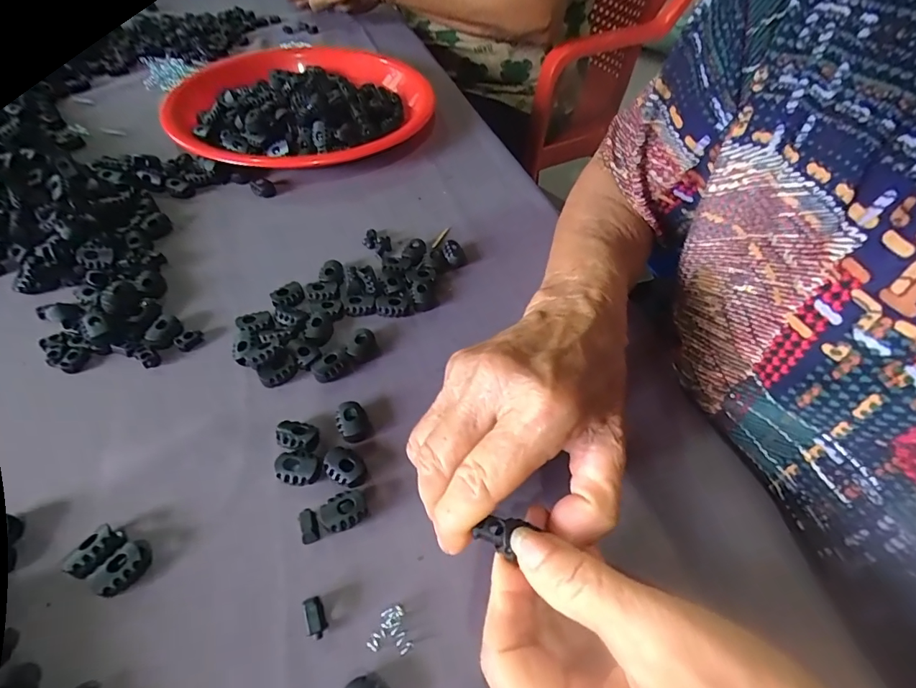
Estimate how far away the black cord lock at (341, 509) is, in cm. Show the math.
Edge pixels: (318, 522), (366, 501)
True size ≈ 2.5 cm
Size in pixels = √((366 − 318)² + (522 − 501)²) = 52 px
Focal length ≈ 450 px
Distance = focal length × true size ÷ size in pixels = 450 × 2.5 ÷ 52 = 21.6 cm
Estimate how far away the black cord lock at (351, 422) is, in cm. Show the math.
Edge pixels: (353, 401), (353, 443)
True size ≈ 2.3 cm
Size in pixels = 443 − 401 = 42 px
Distance = focal length × true size ÷ size in pixels = 450 × 2.3 ÷ 42 = 24.6 cm
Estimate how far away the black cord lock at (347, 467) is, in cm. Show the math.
Edge pixels: (323, 467), (366, 467)
True size ≈ 2.2 cm
Size in pixels = 366 − 323 = 43 px
Distance = focal length × true size ÷ size in pixels = 450 × 2.2 ÷ 43 = 23.0 cm
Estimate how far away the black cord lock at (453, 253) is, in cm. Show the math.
Edge pixels: (445, 241), (462, 266)
True size ≈ 2.3 cm
Size in pixels = √((462 − 445)² + (266 − 241)²) = 30 px
Distance = focal length × true size ÷ size in pixels = 450 × 2.3 ÷ 30 = 34.5 cm
